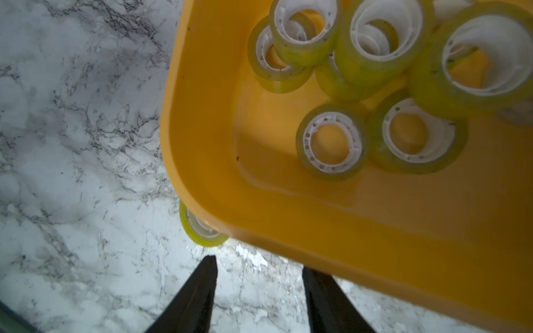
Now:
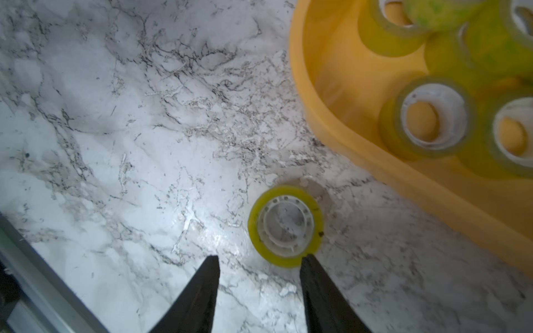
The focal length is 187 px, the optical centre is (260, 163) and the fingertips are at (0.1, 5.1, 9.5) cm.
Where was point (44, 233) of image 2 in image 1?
[53, 321]
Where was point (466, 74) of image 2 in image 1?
[348, 93]
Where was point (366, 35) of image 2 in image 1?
[261, 82]
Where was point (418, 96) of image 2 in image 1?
[318, 124]
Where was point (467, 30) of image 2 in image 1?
[336, 56]
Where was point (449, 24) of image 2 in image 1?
[316, 59]
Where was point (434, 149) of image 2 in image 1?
[342, 171]
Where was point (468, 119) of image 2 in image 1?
[360, 135]
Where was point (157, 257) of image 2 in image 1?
[146, 317]
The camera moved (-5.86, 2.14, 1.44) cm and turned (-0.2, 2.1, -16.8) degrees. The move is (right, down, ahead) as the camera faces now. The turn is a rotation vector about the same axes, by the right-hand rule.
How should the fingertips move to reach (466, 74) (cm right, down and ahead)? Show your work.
In image 1: (348, 93)
Lens distortion: small
With the camera's turn undone = (348, 93) rotated by (0.2, -2.1, 16.8) degrees = (356, 121)
Disparity in x = 356 − 466 = -110 px
Pixels from centre = 356 − 260 = 96 px
Depth = (focal length × move right − pixels from centre × move ahead) ÷ disparity = (187 × (-5.86) − 96 × 1.44) ÷ (-110) = (-1095.82 − 138.24) ÷ (-110) = -1234.06 ÷ (-110) = 11.2 cm
Right of the camera ≈ 12.4 cm
Down from the camera ≈ -5.0 cm
From the fingertips = (right, down, depth) − fingertips = (12.4, -5.0, 11.2) − (0.1, 5.1, 9.5) = (12.3, -10.1, 1.7) cm
Between the fingers? no
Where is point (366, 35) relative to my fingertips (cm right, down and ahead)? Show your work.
In image 1: (261, 82)
Lens distortion: small
With the camera's turn undone = (261, 82) rotated by (0.2, -2.1, 16.8) degrees = (278, 84)
Disparity in x = 278 − 366 = -88 px
Pixels from centre = 278 − 260 = 18 px
Depth = (focal length × move right − pixels from centre × move ahead) ÷ disparity = (187 × (-5.86) − 18 × 1.44) ÷ (-88) = (-1095.82 − 25.92) ÷ (-88) = -1121.74 ÷ (-88) = 12.7 cm
Right of the camera ≈ 7.2 cm
Down from the camera ≈ -8.1 cm
From the fingertips = (right, down, depth) − fingertips = (7.2, -8.1, 12.7) − (0.1, 5.1, 9.5) = (7.1, -13.2, 3.2) cm
Between the fingers? no
